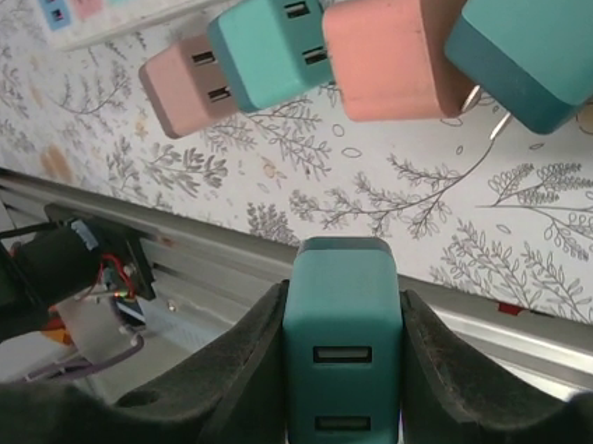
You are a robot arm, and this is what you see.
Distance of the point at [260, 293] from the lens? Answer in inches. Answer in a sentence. The camera is separated from the point at [260, 293] by 14.4 in.
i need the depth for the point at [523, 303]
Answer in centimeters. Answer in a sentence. The point at [523, 303] has a depth from the camera of 20.6 cm.
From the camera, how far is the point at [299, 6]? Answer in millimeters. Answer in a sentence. The camera is separated from the point at [299, 6] by 210 mm.
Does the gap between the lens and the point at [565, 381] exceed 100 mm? Yep
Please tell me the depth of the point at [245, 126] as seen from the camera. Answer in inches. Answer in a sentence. The range from the camera to the point at [245, 126] is 11.5 in.
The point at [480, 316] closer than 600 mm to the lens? Yep
